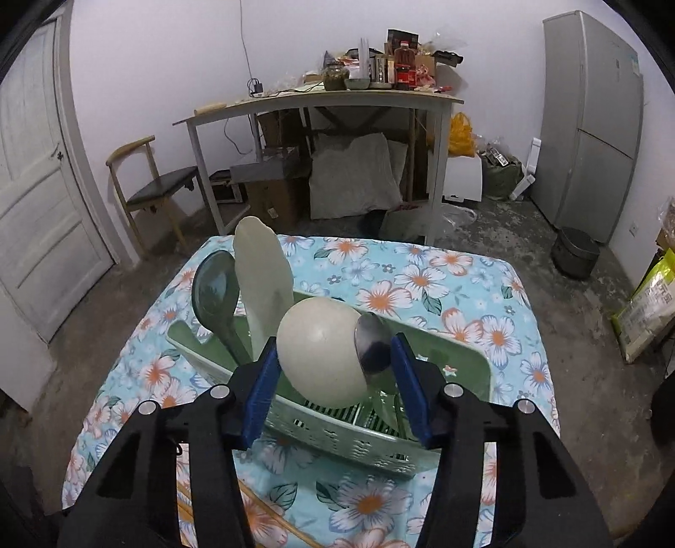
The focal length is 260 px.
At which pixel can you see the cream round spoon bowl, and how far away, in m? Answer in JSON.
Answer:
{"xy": [321, 358], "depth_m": 0.103}

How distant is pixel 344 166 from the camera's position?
4.212 ft

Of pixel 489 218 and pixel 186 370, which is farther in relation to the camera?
pixel 489 218

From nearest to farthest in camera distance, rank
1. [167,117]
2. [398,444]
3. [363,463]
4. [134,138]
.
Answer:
1. [398,444]
2. [363,463]
3. [134,138]
4. [167,117]

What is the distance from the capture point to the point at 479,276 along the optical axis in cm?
32.0

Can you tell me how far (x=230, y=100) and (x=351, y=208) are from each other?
4.944 feet

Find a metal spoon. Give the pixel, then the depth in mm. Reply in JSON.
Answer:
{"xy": [373, 346], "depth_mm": 108}

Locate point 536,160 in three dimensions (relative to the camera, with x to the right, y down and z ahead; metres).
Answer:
(1.507, -0.880, 1.340)

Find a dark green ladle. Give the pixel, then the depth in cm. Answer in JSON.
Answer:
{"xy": [213, 291], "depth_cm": 15.7}

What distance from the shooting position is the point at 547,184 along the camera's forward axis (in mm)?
1290

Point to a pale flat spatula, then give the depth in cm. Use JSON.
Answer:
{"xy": [262, 278], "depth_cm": 15.9}

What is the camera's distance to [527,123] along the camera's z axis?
1314mm

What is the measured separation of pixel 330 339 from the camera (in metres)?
0.106

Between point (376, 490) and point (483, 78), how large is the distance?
2267mm

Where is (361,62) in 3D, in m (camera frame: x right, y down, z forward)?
(0.135, -1.066, 0.947)

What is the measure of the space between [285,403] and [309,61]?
234.7 cm

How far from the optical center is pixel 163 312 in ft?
1.079

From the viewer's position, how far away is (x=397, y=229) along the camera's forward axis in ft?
3.859

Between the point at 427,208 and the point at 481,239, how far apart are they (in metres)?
0.417

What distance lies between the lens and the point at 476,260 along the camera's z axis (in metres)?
0.351

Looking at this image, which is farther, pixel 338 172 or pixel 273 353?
pixel 338 172
